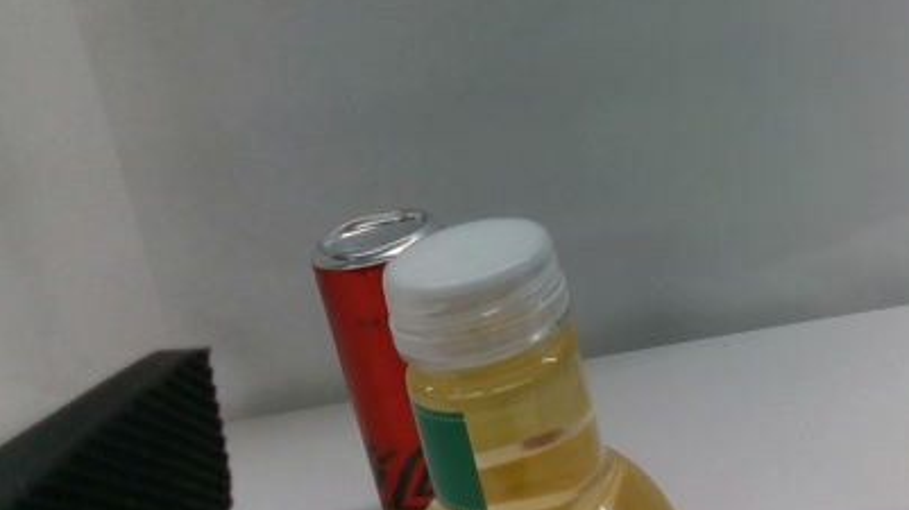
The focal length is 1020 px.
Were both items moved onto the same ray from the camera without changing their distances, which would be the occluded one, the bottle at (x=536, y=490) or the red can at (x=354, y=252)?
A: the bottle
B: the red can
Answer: B
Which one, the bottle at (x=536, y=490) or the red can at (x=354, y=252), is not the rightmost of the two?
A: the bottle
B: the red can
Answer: B
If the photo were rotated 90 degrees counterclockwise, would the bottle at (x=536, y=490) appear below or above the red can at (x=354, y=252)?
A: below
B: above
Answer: B
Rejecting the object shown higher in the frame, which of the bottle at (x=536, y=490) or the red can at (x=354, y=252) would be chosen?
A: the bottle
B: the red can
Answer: A
